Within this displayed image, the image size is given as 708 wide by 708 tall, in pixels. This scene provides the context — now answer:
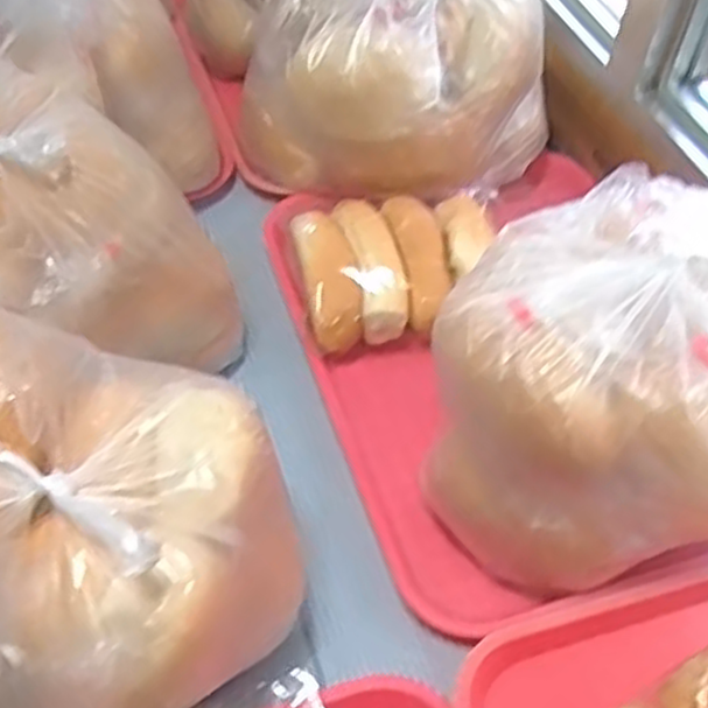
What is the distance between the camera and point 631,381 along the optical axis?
0.459m

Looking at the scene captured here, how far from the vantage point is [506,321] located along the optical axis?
0.485m

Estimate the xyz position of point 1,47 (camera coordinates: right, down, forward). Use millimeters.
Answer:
(-250, -218, 608)

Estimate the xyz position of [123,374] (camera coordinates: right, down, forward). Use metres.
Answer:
(-0.120, 0.011, 0.451)

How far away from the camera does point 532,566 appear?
525 mm

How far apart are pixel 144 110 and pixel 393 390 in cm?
29.6

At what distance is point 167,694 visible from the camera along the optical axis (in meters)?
0.405

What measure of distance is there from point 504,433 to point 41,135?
1.040 feet

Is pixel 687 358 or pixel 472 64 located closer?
pixel 687 358

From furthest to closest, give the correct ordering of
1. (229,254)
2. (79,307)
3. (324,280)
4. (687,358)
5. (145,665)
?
(229,254) > (324,280) > (79,307) > (687,358) > (145,665)

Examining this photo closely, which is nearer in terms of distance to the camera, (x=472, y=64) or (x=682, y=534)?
(x=682, y=534)

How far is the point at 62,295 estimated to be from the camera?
491 mm

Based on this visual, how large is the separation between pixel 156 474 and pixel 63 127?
0.246 metres

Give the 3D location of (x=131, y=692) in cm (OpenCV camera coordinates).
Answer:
(-9.7, 14.7, 38.2)

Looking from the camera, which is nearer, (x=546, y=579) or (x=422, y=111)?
(x=546, y=579)

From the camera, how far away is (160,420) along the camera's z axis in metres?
0.425

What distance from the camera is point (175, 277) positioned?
57.4 centimetres

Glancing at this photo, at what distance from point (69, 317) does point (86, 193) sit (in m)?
0.079

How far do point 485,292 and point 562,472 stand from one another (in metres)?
0.114

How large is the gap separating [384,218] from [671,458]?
317mm

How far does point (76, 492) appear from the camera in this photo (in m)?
0.392

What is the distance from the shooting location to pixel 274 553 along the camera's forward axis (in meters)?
0.464

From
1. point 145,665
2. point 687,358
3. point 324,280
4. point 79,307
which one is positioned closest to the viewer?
point 145,665
